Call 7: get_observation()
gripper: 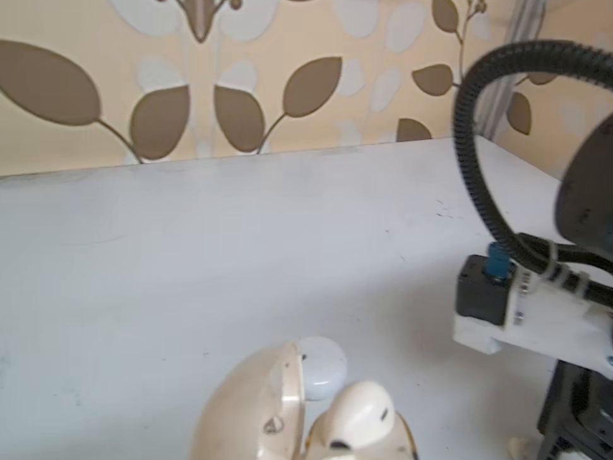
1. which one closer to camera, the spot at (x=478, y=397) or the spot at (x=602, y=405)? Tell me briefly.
The spot at (x=602, y=405), by the look of it.
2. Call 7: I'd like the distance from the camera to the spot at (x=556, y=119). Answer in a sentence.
Its depth is about 76.8 cm.
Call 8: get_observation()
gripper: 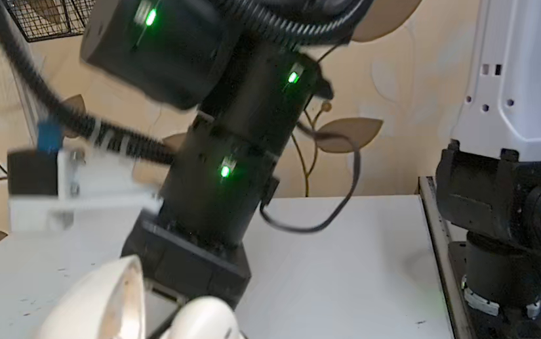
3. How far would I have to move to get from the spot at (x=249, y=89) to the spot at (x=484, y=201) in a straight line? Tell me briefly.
Somewhere around 24.9 cm.
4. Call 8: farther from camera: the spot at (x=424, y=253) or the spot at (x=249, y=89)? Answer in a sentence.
That's the spot at (x=424, y=253).
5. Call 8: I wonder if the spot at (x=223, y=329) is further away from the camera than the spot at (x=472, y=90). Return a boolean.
False
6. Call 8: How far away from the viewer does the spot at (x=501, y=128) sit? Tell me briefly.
37.2 cm, roughly.
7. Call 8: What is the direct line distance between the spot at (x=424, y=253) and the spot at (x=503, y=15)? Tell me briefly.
roughly 28.2 cm
